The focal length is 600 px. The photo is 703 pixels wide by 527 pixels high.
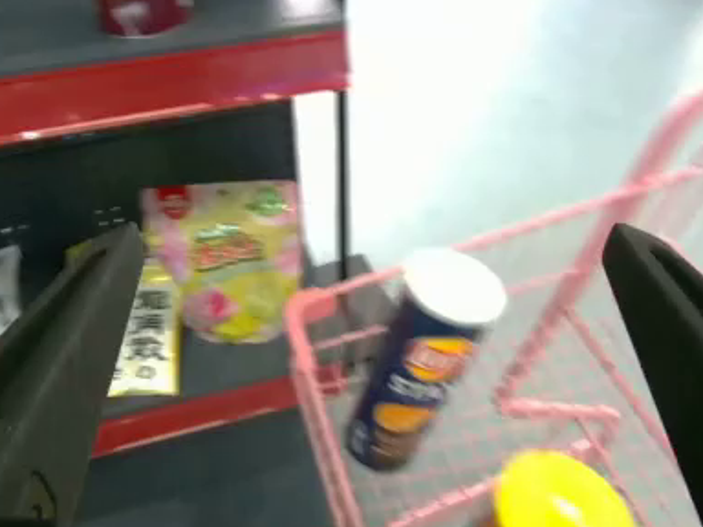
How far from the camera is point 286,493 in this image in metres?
0.986

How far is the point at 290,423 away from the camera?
1056mm

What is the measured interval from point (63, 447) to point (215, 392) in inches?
24.30

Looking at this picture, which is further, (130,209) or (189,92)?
(130,209)

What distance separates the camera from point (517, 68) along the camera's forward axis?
84.46 inches

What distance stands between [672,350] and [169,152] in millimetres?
747

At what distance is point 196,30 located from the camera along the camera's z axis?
0.405 m

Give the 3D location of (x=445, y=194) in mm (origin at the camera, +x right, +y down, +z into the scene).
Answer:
(257, -185, 1708)

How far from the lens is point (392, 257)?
5.063 feet

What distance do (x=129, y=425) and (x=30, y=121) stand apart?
0.399m

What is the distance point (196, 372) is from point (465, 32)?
1.996m

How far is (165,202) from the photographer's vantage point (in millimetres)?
639

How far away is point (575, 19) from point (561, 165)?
0.951m

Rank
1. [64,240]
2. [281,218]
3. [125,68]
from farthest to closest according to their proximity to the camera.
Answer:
[64,240], [281,218], [125,68]

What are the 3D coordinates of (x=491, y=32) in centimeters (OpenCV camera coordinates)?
(52.1, -86.8, 232.1)

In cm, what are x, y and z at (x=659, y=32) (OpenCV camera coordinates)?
(114.8, -86.4, 233.4)

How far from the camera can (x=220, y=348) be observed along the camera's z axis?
719mm

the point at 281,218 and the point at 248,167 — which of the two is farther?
the point at 248,167

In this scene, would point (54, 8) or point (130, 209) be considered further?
point (130, 209)

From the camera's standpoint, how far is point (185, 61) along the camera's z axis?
39.4 centimetres

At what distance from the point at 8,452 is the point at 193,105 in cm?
36.2

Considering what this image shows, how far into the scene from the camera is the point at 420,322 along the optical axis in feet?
1.299

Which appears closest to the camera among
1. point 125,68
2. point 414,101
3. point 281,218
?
point 125,68
